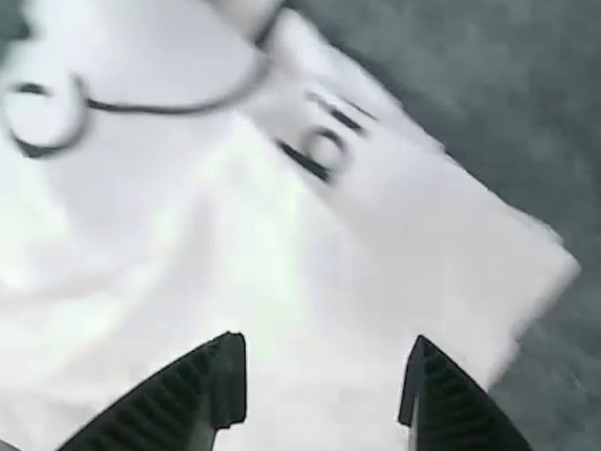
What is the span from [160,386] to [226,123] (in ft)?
0.283

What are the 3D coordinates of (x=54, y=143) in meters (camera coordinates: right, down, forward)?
(-0.073, -0.024, 0.177)

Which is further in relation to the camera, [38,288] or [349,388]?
[349,388]

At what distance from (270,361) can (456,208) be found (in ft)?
0.262

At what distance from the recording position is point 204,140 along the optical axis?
0.175 m

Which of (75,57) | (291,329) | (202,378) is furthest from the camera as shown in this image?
(291,329)

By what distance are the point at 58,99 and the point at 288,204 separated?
0.240ft

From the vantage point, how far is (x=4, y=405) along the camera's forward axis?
0.635 feet

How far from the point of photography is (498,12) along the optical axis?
0.181 m

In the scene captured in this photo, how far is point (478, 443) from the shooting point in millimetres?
95

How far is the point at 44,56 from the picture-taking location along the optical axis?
17.2cm

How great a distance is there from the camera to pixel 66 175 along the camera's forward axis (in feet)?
0.584

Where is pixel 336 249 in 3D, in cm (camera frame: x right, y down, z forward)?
(1.1, 0.7, 18.0)

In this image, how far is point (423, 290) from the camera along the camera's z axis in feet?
0.593

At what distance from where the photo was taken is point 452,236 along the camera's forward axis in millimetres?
175

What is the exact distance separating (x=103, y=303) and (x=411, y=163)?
0.104 m

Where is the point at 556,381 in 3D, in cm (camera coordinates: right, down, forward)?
(9.1, 5.6, 21.2)

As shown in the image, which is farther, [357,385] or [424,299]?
[357,385]

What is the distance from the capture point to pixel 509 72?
185 millimetres

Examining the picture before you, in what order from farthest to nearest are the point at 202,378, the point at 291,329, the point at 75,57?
the point at 291,329 > the point at 75,57 > the point at 202,378

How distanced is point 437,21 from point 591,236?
86 mm

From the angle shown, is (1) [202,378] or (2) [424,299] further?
(2) [424,299]

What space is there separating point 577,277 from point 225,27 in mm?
139
